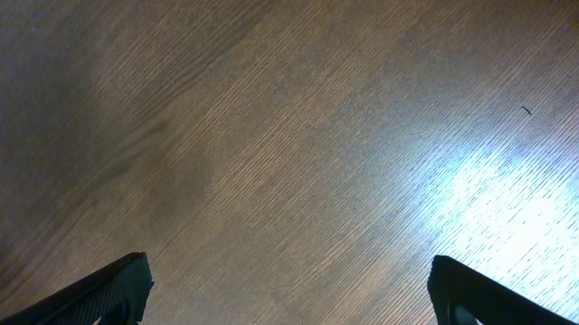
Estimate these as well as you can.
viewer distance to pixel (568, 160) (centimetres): 24.7
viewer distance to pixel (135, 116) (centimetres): 26.1
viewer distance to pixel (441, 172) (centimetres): 25.2
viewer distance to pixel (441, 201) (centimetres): 25.2
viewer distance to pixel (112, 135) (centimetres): 26.2
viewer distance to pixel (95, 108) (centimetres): 26.2
